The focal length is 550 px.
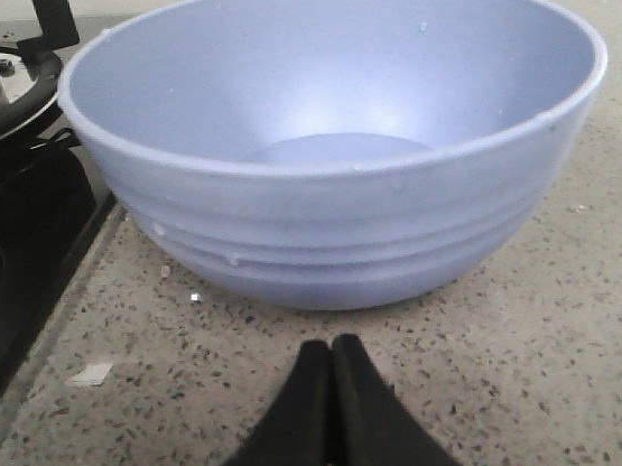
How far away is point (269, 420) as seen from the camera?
0.271 feet

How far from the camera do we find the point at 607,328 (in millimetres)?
162

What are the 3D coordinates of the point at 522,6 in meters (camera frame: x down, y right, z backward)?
(-0.076, 0.071, -0.182)

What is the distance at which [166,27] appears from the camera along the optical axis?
0.662 ft

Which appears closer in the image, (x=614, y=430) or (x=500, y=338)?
(x=614, y=430)

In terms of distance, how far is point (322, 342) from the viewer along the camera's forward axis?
0.11m

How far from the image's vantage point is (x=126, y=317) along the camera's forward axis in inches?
7.10

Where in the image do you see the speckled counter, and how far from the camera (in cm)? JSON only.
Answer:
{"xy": [508, 364], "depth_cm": 15.4}

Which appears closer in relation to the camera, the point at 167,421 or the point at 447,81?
the point at 167,421

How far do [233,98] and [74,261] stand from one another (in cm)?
8.9

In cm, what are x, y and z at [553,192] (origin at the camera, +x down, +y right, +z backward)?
(-1.6, 9.8, -21.9)

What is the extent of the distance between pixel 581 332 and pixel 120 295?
0.15 m

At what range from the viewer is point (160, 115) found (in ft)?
0.66

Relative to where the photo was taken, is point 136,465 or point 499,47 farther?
point 499,47

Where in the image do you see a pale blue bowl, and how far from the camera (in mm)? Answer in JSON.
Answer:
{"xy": [328, 152], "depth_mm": 233}

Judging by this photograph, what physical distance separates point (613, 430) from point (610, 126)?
17.2 centimetres

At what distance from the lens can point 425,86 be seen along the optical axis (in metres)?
0.22

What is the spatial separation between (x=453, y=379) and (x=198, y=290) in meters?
0.09

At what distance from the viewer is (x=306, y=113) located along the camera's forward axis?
244mm
